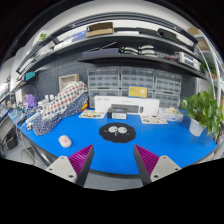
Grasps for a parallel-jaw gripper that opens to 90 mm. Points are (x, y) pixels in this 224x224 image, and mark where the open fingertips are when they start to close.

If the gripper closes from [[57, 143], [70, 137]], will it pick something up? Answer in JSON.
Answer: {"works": true}

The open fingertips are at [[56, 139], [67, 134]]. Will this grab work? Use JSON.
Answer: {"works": false, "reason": "slips"}

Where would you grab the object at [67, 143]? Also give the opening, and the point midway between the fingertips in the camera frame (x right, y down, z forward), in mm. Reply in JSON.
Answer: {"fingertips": [[59, 144], [71, 139]], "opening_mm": 79, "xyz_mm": [-248, 159, 393]}

